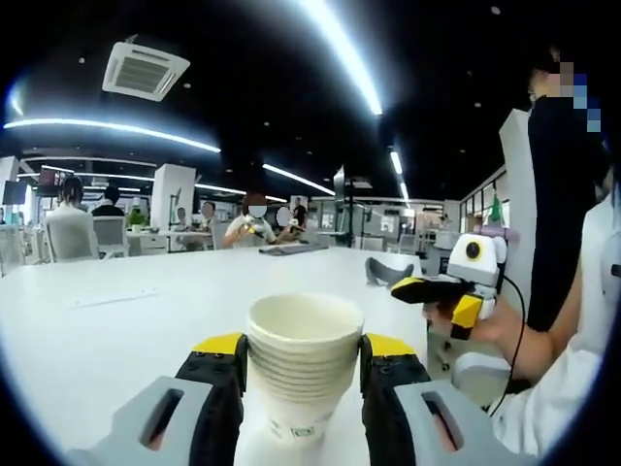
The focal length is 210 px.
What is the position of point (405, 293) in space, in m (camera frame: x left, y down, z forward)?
(-0.097, 0.051, 0.189)

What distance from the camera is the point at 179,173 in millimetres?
4180

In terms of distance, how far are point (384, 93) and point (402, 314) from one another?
8.754ft

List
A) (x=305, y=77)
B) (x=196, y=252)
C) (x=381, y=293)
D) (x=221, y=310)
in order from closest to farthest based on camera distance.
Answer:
1. (x=221, y=310)
2. (x=381, y=293)
3. (x=196, y=252)
4. (x=305, y=77)

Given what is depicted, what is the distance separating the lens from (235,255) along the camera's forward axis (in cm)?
107.1

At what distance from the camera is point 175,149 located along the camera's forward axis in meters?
3.39

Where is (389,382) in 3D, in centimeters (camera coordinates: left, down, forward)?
(-3.2, 5.6, 6.4)

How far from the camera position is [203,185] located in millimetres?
4897

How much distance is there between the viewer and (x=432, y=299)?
0.660ft

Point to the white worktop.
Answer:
(116, 320)

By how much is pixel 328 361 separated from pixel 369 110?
10.301ft

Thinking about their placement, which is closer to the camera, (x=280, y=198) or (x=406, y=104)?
(x=406, y=104)

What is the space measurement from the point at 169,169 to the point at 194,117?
222.6cm

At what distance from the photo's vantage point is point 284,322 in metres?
0.13

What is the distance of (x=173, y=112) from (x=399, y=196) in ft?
18.92

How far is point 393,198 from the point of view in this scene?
18.162ft

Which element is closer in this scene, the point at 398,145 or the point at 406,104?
the point at 406,104

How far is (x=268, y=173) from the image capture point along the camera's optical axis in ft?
16.93
